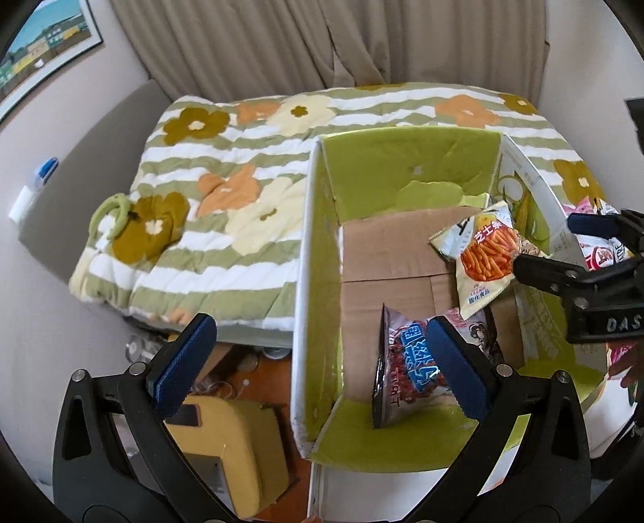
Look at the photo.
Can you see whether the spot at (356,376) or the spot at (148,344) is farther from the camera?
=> The farther one is the spot at (148,344).
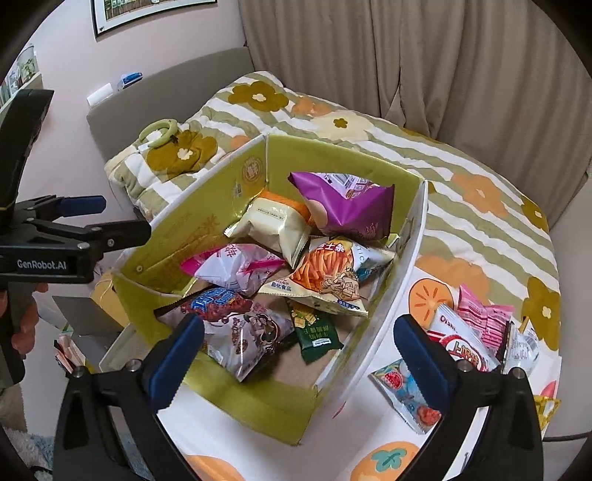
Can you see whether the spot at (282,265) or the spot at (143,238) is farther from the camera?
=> The farther one is the spot at (282,265).
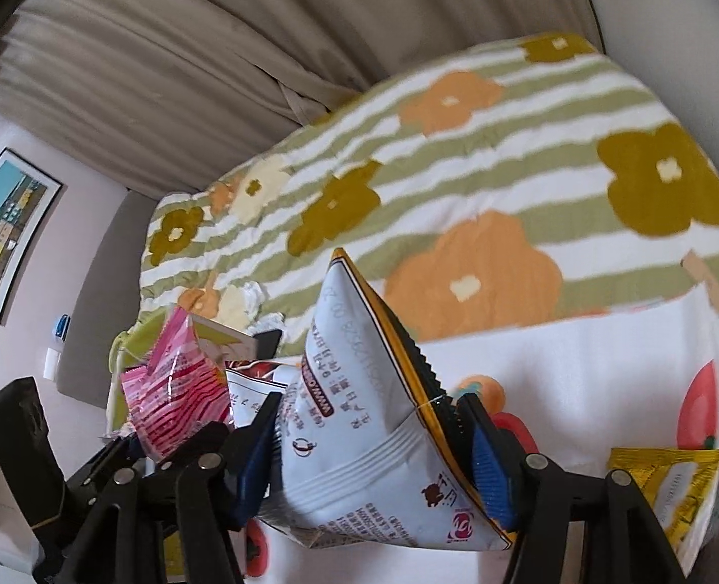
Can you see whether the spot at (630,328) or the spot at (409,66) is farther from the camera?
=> The farther one is the spot at (409,66).
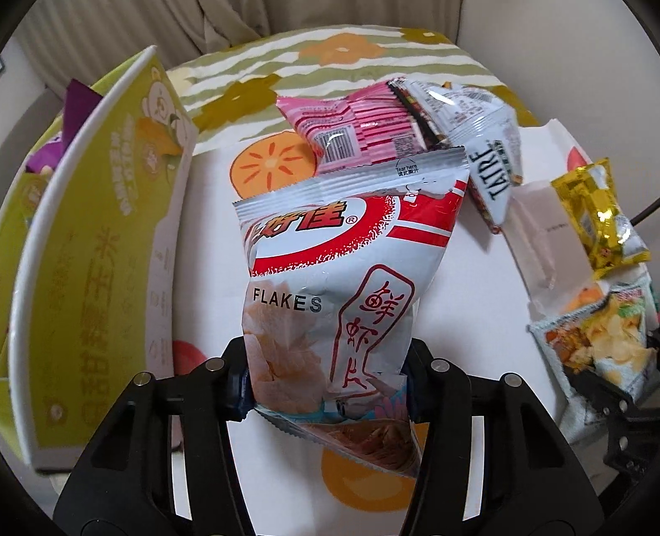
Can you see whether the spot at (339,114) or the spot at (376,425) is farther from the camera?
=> The farther one is the spot at (339,114).
